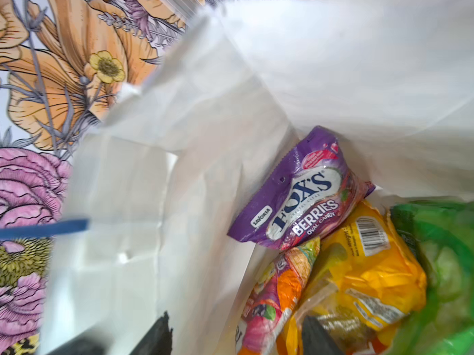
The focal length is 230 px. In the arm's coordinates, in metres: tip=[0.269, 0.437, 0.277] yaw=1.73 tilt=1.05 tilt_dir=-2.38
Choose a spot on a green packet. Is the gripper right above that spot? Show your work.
Green packet: at (473, 243)
Going straight down, the gripper lands at: (347, 306)
Error right in the image ≈ 0.082 m
Error up in the image ≈ 0.039 m
Image right, in the arm's axes = (cos(yaw), sin(yaw)) = (cos(1.73), sin(1.73)) = (-0.159, 0.987)
Image up, in the arm's axes = (-sin(yaw), cos(yaw)) = (-0.987, -0.159)
Move = error right · image right + error up · image up = 0.082 · (-0.159, 0.987) + 0.039 · (-0.987, -0.159) = (-0.052, 0.075) m
Target = tip + move = (0.269, 0.437) + (-0.052, 0.075) = (0.217, 0.512) m
Distance to move = √((-0.052)² + 0.075²) = 0.091 m
Lined up (within 0.02 m)? 0.091 ≥ 0.02, so no
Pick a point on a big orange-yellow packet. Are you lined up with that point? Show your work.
Big orange-yellow packet: at (365, 288)
Going straight down, the gripper lands at: (347, 306)
Error right in the image ≈ 0.012 m
Error up in the image ≈ 0.012 m
Image right, in the arm's axes = (cos(yaw), sin(yaw)) = (cos(1.73), sin(1.73)) = (-0.159, 0.987)
Image up, in the arm's axes = (-sin(yaw), cos(yaw)) = (-0.987, -0.159)
Move = error right · image right + error up · image up = 0.012 · (-0.159, 0.987) + 0.012 · (-0.987, -0.159) = (-0.014, 0.010) m
Target = tip + move = (0.269, 0.437) + (-0.014, 0.010) = (0.255, 0.447) m
Distance to move = √((-0.014)² + 0.010²) = 0.017 m
Lined up (within 0.02 m)? 0.017 < 0.02, so yes
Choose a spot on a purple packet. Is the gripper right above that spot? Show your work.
Purple packet: at (310, 192)
Going straight down, the gripper lands at: (347, 306)
Error right in the image ≈ -0.012 m
Error up in the image ≈ 0.090 m
Image right, in the arm's axes = (cos(yaw), sin(yaw)) = (cos(1.73), sin(1.73)) = (-0.159, 0.987)
Image up, in the arm's axes = (-sin(yaw), cos(yaw)) = (-0.987, -0.159)
Move = error right · image right + error up · image up = -0.012 · (-0.159, 0.987) + 0.090 · (-0.987, -0.159) = (-0.087, -0.026) m
Target = tip + move = (0.269, 0.437) + (-0.087, -0.026) = (0.182, 0.411) m
Distance to move = √((-0.087)² + (-0.026)²) = 0.091 m
Lined up (within 0.02 m)? 0.091 ≥ 0.02, so no
